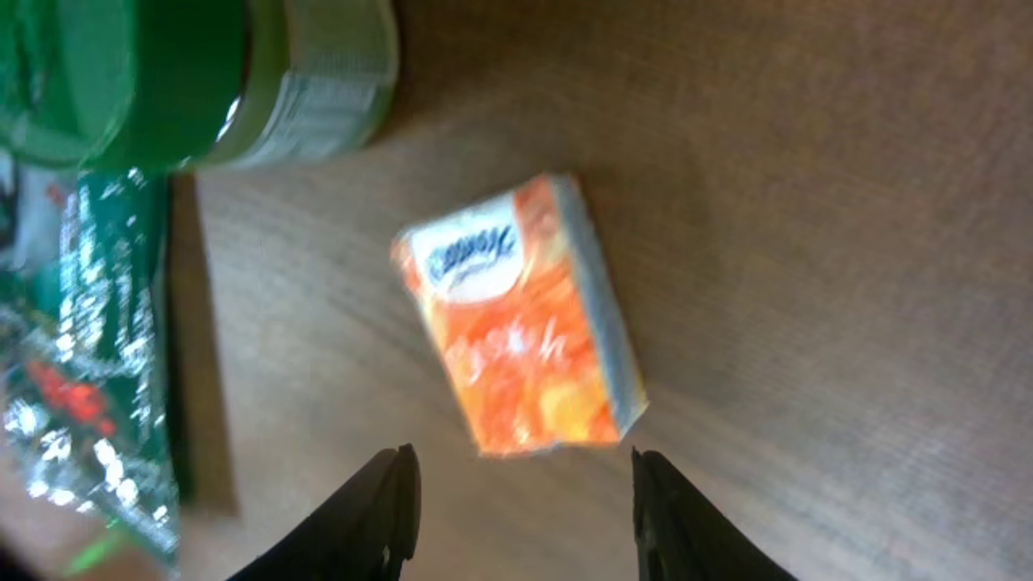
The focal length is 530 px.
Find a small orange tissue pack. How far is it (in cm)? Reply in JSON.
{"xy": [501, 263], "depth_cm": 13.5}
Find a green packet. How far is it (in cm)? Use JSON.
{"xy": [84, 225], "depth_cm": 20.9}
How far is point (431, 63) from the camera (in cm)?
15.9
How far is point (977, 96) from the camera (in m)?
0.12
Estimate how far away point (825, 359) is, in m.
0.14
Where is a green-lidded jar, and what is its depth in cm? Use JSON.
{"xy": [152, 83], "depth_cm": 9.5}
